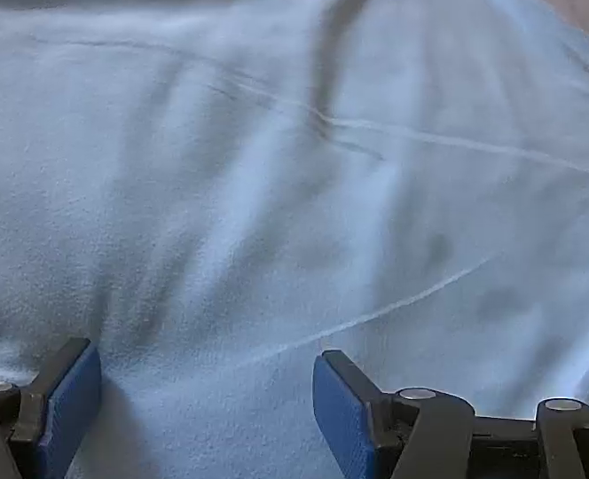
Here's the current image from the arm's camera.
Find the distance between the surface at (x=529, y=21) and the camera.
40.0cm
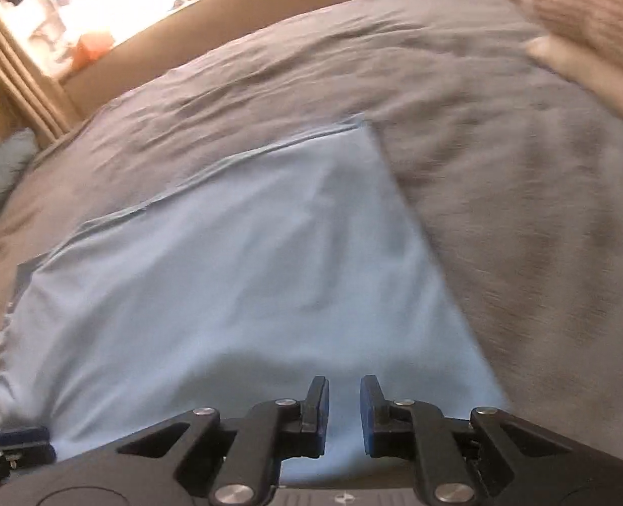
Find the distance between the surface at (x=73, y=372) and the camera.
25.7cm
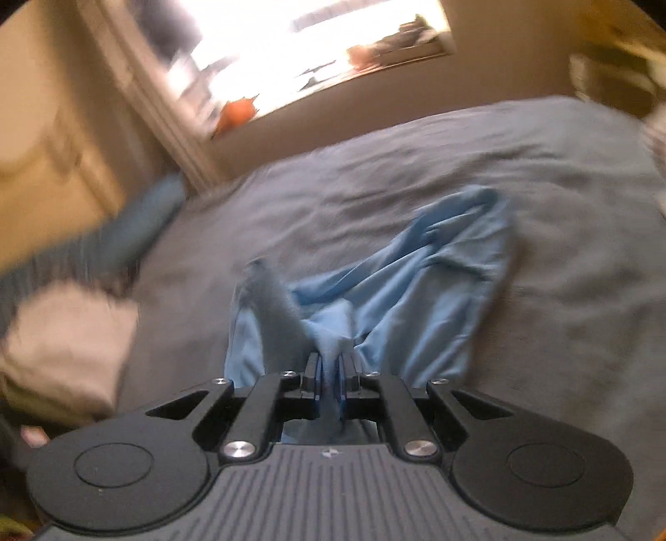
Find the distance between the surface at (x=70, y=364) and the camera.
37.2cm
